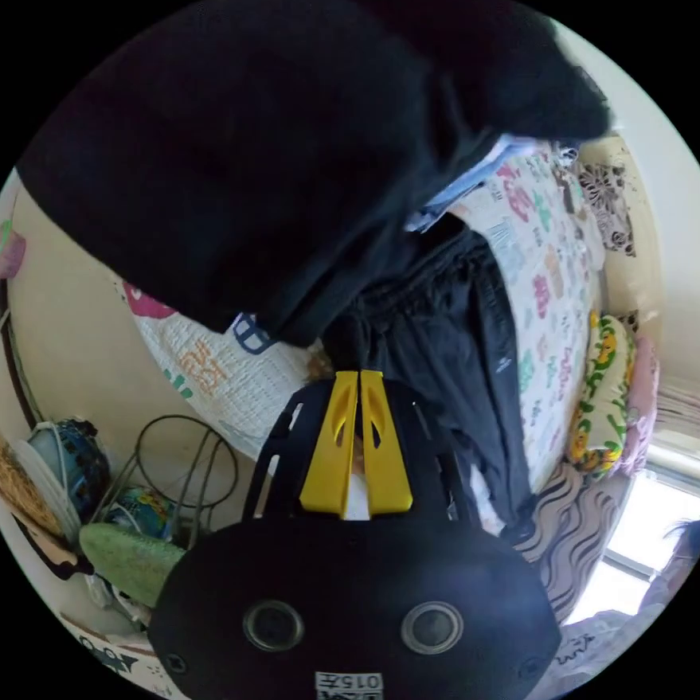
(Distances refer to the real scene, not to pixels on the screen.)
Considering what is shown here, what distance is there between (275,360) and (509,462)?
686 millimetres

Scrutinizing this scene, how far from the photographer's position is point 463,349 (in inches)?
15.08

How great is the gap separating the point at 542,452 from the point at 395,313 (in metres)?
1.017

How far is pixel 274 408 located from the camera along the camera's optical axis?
0.260 metres

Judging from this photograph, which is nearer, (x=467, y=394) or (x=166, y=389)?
(x=467, y=394)

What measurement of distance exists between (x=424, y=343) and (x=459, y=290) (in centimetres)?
11.3

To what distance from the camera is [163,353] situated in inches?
10.12

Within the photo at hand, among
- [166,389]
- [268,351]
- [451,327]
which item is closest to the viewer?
[268,351]

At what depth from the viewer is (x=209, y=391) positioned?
0.266 m

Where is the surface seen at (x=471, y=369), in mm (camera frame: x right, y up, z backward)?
(239, -35, -399)

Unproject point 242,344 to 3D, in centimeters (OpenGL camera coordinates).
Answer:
(-12.8, 0.8, -24.9)

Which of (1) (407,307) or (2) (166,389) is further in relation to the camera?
(2) (166,389)

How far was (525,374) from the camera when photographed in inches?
19.78

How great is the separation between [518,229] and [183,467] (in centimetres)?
142.5

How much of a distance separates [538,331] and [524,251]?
0.786 feet

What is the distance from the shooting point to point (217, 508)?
74.0 cm

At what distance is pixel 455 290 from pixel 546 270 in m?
0.555

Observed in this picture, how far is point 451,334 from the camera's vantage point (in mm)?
364

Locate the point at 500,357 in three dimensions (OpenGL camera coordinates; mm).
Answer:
(314, -12, -403)

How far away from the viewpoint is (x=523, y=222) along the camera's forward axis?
47.3 cm

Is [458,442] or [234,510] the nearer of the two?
[458,442]

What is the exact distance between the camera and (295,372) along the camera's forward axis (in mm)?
269

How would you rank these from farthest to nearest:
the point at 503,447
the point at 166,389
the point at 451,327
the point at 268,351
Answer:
the point at 166,389
the point at 503,447
the point at 451,327
the point at 268,351
